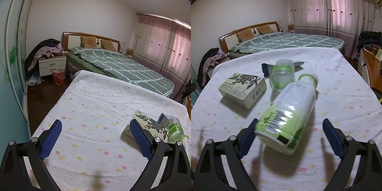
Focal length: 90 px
Input: Say the depth of the desk at (x=343, y=91). Report lengths in millimetres. Reply in plain English.
Output: The image puts the desk at (x=343, y=91) at a depth of 180 millimetres.
Input: Depth reading at the spot at pixel (x=329, y=117) in millimetres? Reply in plain English.
Output: The distance from the camera to the spot at pixel (x=329, y=117) is 141 millimetres.
Input: Quick check: how far is the desk at (x=343, y=91) from the spot at pixel (x=287, y=137) in millimetres? Reply in plain English.
Output: As the crow flies, the desk at (x=343, y=91) to the spot at pixel (x=287, y=137) is 172 millimetres.
Input: Calculate the distance from the spot at pixel (x=243, y=33) to the spot at pixel (x=296, y=88). Report lengths in millimetres. Reply in plain English.
Output: A string stretched from the spot at pixel (x=243, y=33) to the spot at pixel (x=296, y=88) would measure 2416 millimetres.
Input: In this picture, how far from the camera is the spot at pixel (x=289, y=43) in millimetres? Reply in plain English.
Output: The image puts the spot at pixel (x=289, y=43) at a depth of 1236 millimetres.
Input: How far is the spot at pixel (x=329, y=117) to the spot at pixel (x=289, y=43) in millimetres? Reply in plain English.
Output: The direct distance between the spot at pixel (x=329, y=117) and the spot at pixel (x=289, y=43) works out to 1388 millimetres.
Input: Where along the depth axis is the spot at pixel (x=243, y=33), counting from the camera in millimetres? Reply in plain English.
Output: The depth of the spot at pixel (x=243, y=33) is 1648 millimetres.
Input: how far away is the spot at pixel (x=287, y=137) from the camera in this shot
Report lengths in millimetres. Reply in plain English.
Output: Looking through the camera, the spot at pixel (x=287, y=137) is about 80 millimetres away.
